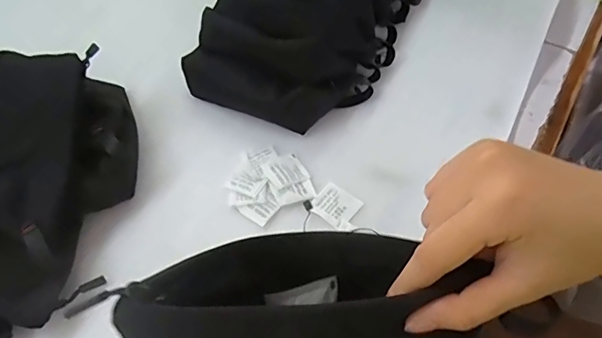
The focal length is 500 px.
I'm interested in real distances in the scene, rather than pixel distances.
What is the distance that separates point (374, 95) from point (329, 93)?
0.055 metres

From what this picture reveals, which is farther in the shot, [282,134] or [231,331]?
[282,134]

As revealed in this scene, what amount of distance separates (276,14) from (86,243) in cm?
31.8

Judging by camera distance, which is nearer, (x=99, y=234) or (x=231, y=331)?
(x=231, y=331)

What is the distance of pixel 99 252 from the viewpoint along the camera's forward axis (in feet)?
1.604

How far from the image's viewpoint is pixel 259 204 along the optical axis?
1.658 feet

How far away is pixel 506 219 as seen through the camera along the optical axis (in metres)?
0.213

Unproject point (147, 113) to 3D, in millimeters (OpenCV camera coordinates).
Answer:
(-179, -65, 578)

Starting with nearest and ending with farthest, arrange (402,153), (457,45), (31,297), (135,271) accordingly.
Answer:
(31,297) < (135,271) < (402,153) < (457,45)

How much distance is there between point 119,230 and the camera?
0.503 metres

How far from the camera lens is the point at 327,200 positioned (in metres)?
0.505

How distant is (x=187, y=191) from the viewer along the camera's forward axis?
1.712 feet

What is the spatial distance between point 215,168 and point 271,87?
0.108 m

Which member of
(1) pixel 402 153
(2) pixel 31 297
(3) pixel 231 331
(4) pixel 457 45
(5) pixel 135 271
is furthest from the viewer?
(4) pixel 457 45

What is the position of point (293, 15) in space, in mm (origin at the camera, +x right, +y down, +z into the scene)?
(-8, -172, 552)

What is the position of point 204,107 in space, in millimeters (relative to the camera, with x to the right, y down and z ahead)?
(-114, -73, 581)

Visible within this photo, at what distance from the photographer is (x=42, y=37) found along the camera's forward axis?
650 mm

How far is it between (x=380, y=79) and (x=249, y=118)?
16.1cm

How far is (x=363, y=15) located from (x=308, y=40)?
0.264 ft

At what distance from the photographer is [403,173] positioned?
520mm

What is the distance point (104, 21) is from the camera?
66.4 cm

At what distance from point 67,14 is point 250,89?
306mm
